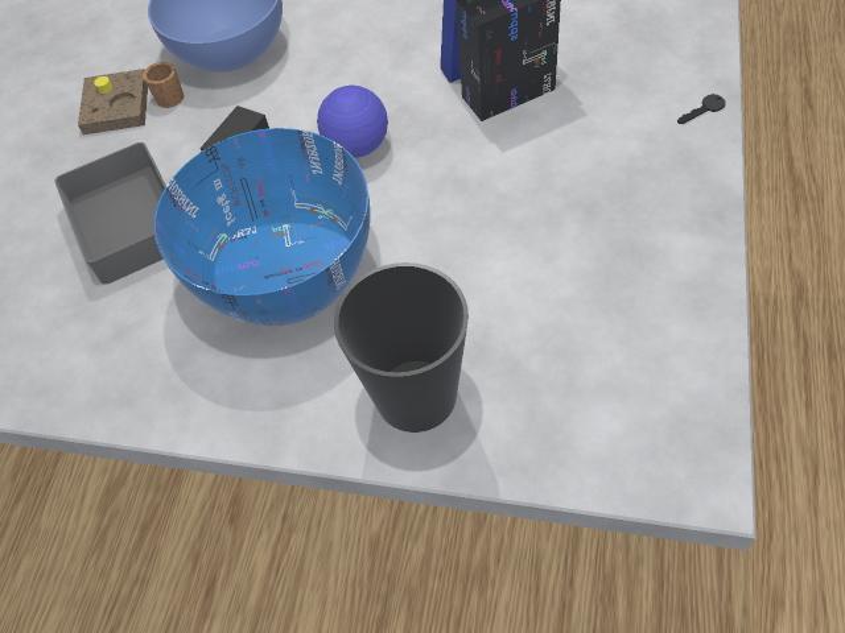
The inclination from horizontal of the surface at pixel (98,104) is 3°.
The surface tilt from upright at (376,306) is 7°.
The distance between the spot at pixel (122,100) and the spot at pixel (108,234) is 17 cm.
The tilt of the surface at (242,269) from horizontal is 0°.
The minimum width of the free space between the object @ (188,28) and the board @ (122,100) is 4 cm.
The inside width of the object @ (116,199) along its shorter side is 8 cm.
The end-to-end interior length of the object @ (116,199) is 11 cm.
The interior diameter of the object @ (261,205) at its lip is 17 cm.
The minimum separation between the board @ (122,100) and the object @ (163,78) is 1 cm.
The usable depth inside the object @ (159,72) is 3 cm.
